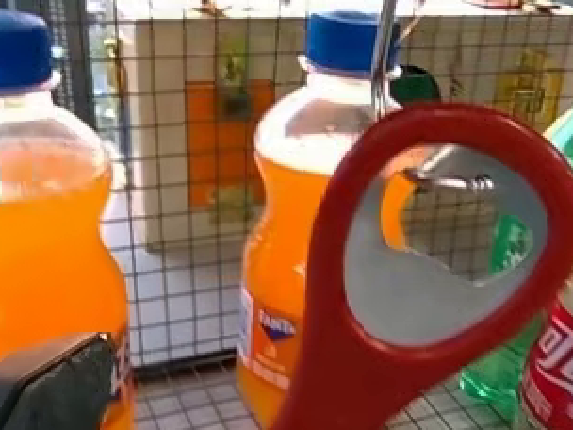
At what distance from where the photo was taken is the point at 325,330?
0.172m

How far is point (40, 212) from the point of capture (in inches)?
8.42

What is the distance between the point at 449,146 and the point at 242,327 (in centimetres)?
15.4

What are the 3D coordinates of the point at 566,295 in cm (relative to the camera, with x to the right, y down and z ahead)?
(7.6, 2.2, 19.8)

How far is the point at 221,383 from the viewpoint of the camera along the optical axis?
1.075 ft

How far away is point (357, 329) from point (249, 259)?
0.366 ft

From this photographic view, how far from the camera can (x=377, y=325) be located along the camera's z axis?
0.170 m

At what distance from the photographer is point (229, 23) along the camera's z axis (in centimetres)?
43.0

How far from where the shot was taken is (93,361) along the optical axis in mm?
94

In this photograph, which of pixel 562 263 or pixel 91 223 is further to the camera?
pixel 91 223

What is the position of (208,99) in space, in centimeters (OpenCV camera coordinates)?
(-4.5, -6.6, 43.8)

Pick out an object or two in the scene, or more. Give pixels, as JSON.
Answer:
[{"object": "hanging red bottle opener", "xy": [409, 287]}]

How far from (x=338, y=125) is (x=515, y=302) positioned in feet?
0.359

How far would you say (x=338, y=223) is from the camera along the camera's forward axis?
16.4 centimetres

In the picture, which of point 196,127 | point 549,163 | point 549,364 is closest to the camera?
point 549,163

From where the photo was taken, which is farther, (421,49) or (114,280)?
(421,49)

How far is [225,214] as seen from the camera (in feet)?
1.519

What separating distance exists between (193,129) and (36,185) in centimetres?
23.4
